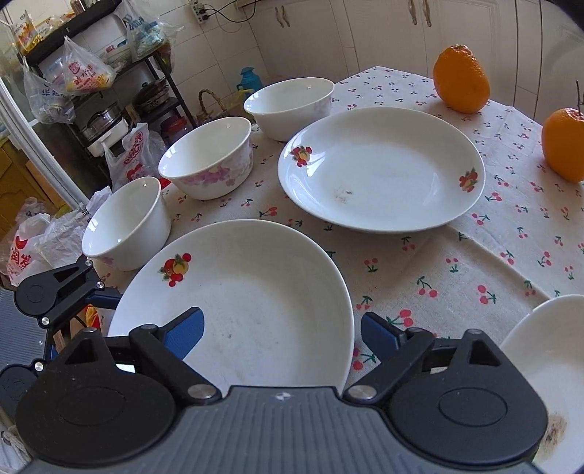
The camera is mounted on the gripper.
How far does the point at (434, 154) lie from the point of view of this shot? No need to be exact.
roughly 9in
What depth would a depth sensor at the camera report for the point at (104, 334)? No need to be exact.
roughly 9in
distance camera the point at (298, 125)
No need to be exact.
roughly 11in
